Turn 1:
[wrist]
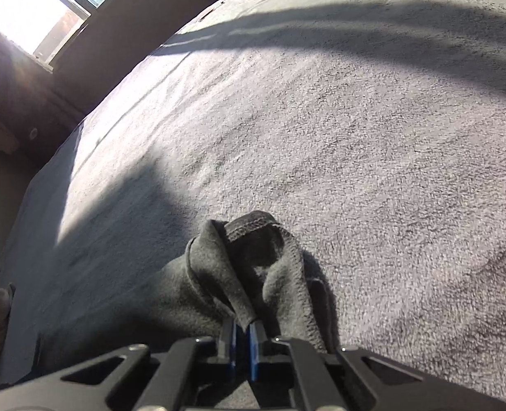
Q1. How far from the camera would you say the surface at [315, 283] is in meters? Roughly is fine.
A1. 0.15 m

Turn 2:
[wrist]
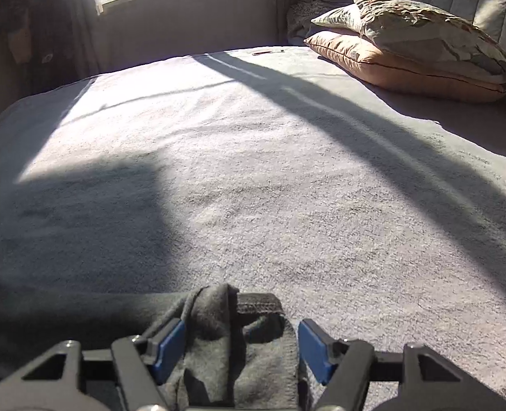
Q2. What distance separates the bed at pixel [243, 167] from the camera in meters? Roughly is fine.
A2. 0.36 m

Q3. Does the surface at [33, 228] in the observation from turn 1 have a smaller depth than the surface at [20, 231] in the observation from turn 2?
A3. nope

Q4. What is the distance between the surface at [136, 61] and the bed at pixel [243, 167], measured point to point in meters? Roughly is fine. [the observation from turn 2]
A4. 2.30 m

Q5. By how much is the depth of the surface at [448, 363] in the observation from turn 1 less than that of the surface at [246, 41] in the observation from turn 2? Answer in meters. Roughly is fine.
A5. 2.05 m

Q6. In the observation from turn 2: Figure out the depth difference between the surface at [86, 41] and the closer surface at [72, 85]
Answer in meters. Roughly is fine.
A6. 0.62 m

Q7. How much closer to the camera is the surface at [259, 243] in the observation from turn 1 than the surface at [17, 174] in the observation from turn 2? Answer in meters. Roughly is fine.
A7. 0.29 m

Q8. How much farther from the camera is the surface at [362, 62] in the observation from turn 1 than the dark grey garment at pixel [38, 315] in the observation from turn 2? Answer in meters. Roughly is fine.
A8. 0.08 m

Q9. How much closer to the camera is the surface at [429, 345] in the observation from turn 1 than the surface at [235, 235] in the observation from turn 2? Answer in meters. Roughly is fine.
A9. 0.16 m

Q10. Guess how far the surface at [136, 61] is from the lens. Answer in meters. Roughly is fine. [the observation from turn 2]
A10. 2.14 m

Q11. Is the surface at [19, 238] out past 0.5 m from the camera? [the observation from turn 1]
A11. yep

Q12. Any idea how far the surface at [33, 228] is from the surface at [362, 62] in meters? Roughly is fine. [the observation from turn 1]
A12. 1.03 m

